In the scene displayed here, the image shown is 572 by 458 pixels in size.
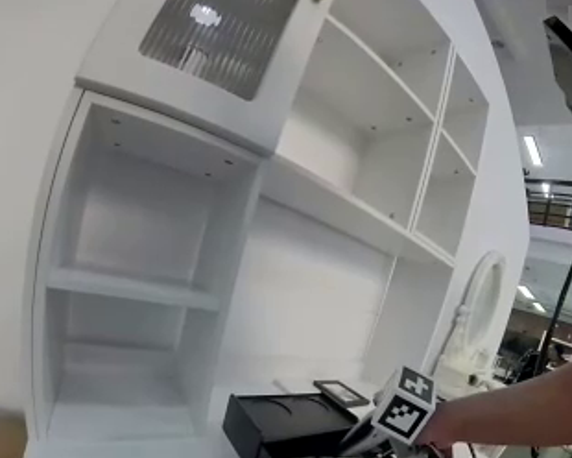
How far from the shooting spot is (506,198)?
5.234ft

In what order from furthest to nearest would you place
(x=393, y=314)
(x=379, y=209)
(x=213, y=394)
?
(x=393, y=314), (x=379, y=209), (x=213, y=394)

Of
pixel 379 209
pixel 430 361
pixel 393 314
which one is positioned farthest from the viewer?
pixel 430 361

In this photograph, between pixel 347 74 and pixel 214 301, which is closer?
pixel 214 301

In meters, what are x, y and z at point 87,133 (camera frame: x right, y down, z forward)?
(-0.286, -0.155, 0.385)

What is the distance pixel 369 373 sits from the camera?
0.901 metres

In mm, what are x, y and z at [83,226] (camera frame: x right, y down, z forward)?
(-408, -30, 527)

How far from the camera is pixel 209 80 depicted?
0.429 metres

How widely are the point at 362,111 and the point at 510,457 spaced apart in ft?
10.678

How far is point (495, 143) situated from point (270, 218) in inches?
59.76

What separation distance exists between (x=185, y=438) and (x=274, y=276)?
45.5 centimetres

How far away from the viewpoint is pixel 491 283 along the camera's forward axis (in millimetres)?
1551

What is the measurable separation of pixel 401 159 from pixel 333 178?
0.649ft

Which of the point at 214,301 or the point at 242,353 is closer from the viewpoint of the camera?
the point at 214,301

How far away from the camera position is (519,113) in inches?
144.06

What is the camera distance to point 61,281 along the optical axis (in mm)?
325

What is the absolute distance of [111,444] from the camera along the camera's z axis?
316mm

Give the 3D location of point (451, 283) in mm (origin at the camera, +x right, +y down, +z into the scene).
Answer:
(532, 149, 799)

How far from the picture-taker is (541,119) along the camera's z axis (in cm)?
346.1

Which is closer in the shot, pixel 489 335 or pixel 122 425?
pixel 122 425

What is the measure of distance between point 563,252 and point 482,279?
120.77 inches

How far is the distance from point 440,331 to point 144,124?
1.488 metres

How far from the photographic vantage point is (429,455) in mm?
268
